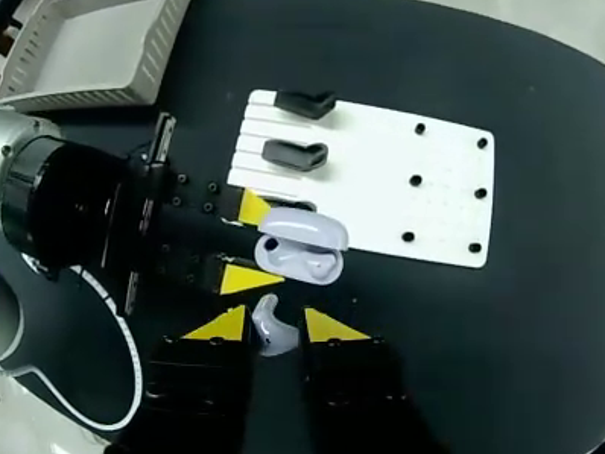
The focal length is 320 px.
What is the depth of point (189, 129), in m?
0.39
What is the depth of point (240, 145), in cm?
36.2
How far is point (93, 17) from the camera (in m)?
0.47
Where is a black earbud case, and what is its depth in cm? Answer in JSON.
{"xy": [294, 154], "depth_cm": 31.9}
